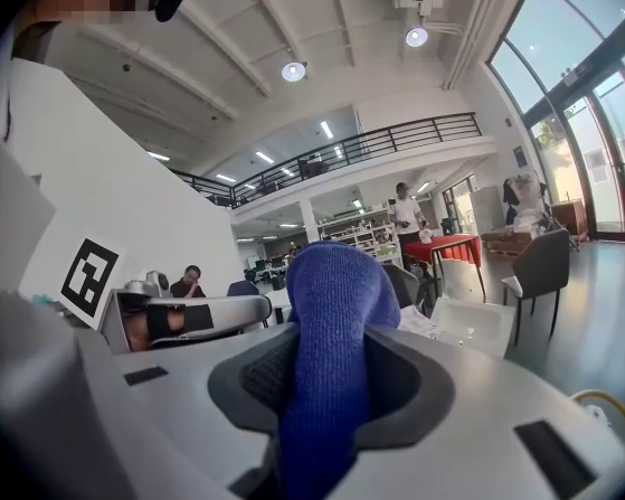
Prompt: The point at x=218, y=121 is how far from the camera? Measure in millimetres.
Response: 4853 mm from the camera.

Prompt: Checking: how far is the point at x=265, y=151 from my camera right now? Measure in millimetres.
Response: 6627 mm, roughly.

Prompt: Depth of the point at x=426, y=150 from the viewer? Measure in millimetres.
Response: About 3104 mm from the camera.

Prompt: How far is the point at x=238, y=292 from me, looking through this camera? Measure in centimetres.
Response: Looks like 223.6 cm.

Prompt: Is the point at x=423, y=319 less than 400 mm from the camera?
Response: no

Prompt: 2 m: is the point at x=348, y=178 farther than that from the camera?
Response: yes

